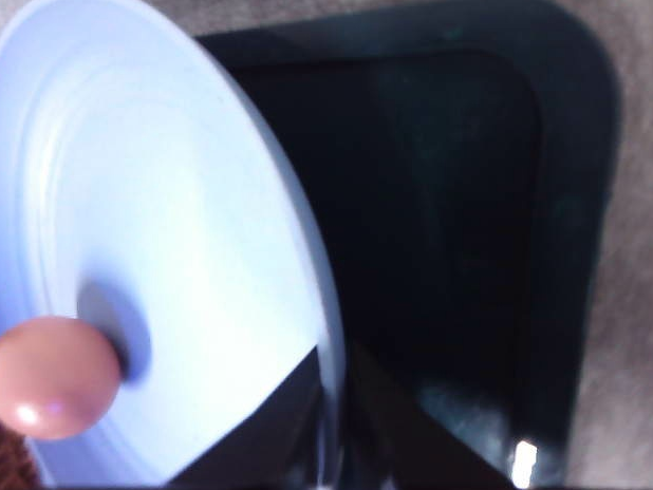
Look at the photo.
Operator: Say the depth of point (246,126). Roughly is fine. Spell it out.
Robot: Nine centimetres
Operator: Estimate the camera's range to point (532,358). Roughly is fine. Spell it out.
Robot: Ten centimetres
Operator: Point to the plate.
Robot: (148,190)
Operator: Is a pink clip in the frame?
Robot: No
